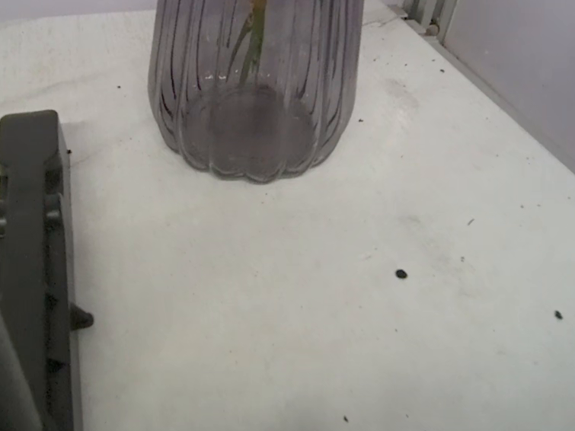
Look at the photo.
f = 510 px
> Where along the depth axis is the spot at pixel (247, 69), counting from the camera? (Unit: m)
0.221 m
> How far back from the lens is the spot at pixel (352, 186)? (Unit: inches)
10.4 in
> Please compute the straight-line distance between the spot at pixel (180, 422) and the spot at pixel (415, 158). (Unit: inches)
7.4 in
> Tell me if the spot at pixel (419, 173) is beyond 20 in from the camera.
no
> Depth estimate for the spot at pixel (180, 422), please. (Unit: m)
0.164 m
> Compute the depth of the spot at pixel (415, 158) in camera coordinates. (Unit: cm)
29.1 cm
